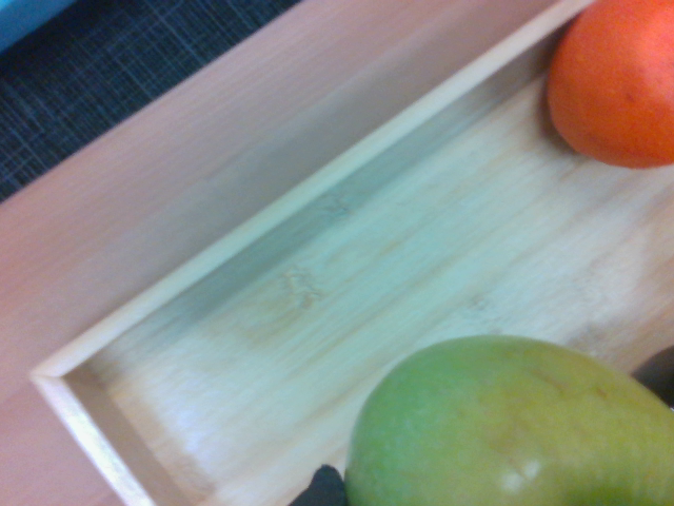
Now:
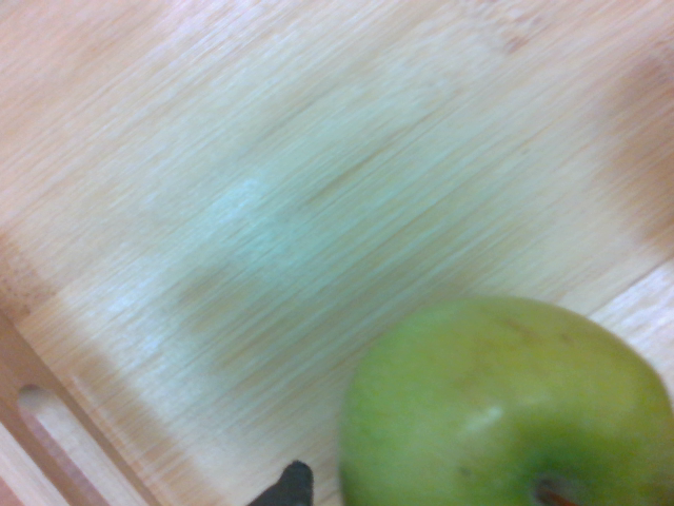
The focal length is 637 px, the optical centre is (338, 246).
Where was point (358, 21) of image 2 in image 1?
[409, 336]
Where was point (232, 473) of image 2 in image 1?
out of view
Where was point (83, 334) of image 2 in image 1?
out of view
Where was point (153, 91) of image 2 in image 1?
[289, 379]
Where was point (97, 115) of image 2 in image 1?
[255, 394]
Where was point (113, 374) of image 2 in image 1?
out of view
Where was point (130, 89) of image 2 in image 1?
[275, 378]
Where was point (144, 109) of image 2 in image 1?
[283, 389]
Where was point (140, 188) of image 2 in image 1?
[279, 437]
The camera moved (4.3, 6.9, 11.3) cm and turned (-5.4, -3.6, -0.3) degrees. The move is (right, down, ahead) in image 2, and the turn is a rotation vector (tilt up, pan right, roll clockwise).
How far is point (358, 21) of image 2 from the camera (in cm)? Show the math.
Same point in image 1: (409, 336)
Lens distortion: small
Corrected for the turn = (409, 336) rotated by (5.4, 3.6, 0.3) degrees = (449, 276)
Disparity in y = 276 - 21 = 255 px
Pixels from centre = 276 - 246 = 30 px
Depth = (focal length · move down - pixels from centre · move ahead) / disparity = (637 · 6.9 - 30 · 11.3) / 255 = (4395.3 - 339) / 255 = 4056.3 / 255 = 15.9 cm
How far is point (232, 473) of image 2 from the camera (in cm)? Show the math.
Same point in image 1: out of view, so can't triangulate
Estimated depth ≈ 17.1 cm
